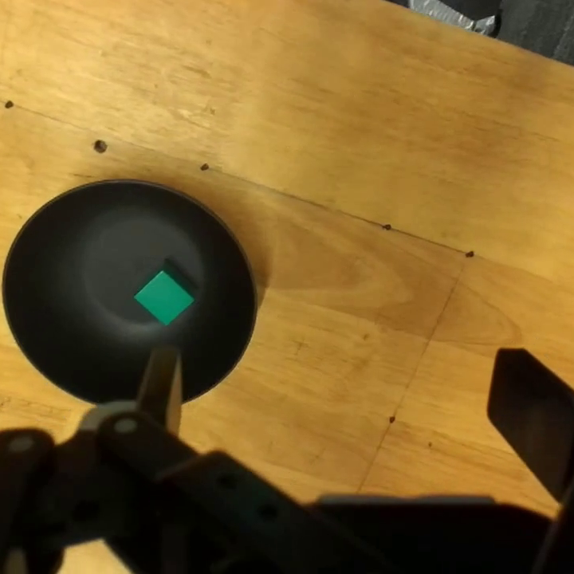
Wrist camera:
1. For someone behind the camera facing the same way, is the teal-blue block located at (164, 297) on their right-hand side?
No.
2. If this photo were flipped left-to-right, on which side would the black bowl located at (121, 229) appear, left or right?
Right.
